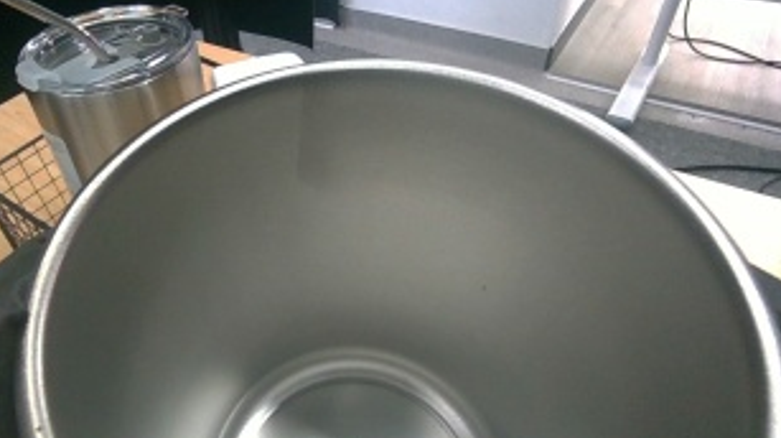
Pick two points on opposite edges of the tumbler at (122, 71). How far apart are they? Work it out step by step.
Real size ≈ 8.3 cm
Edge pixels: (36, 113), (194, 37)
Size in pixels = √((194 - 36)² + (113 - 37)²) = 175 px
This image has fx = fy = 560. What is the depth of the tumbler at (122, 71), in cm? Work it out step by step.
Distance = focal length × real size / size in pixels = 560 × 8.3 / 175 = 26.6 cm
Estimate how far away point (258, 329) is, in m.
0.10
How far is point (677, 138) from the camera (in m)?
1.55
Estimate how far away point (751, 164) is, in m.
1.46
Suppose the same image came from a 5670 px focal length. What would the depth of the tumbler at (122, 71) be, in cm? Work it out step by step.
Distance = focal length × real size / size in pixels = 5670 × 8.3 / 175 = 268.9 cm
